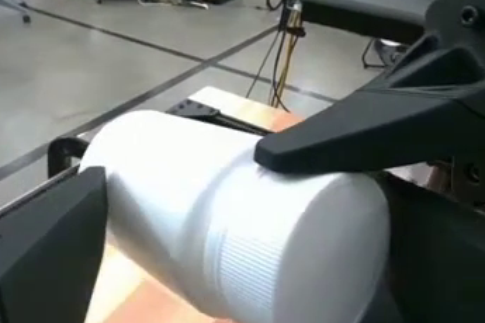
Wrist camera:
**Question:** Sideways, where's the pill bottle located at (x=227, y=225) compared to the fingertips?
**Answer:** From here, 0.5 centimeters left.

